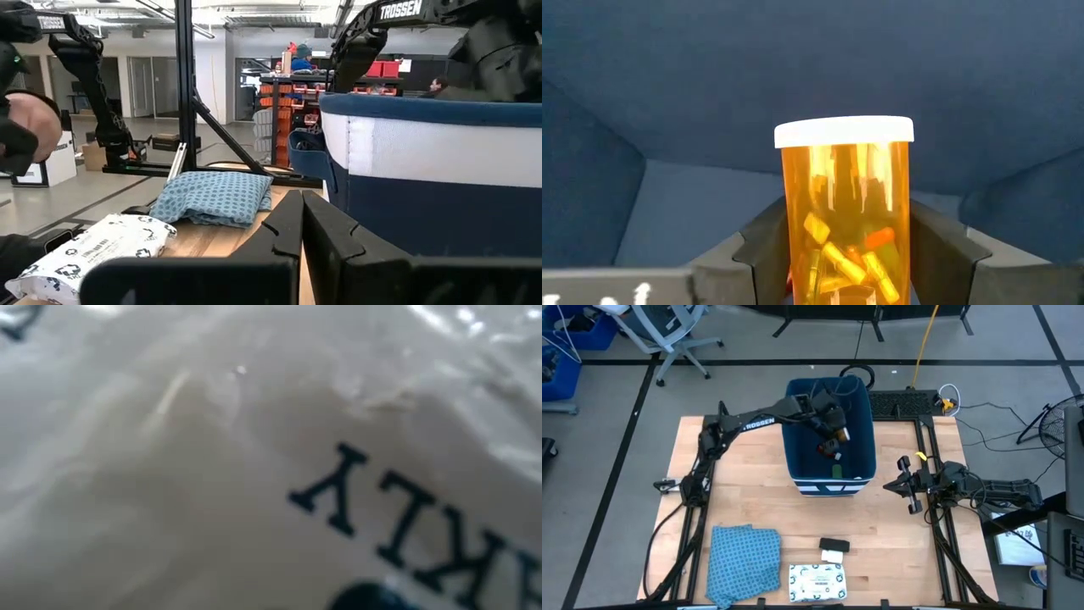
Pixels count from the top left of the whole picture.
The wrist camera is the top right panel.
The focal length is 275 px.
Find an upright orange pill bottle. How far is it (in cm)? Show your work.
Location: (844, 207)
Edge pixels: (787, 210), (908, 210)
Span in pixels = 908 - 787 = 121 px
Actual span ≈ 3.7 cm
Depth = focal length * actual span / span in pixels = 275 * 3.7 / 121 = 8.4 cm
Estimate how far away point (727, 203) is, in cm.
25.4
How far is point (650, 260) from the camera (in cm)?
23.1
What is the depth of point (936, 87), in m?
0.14
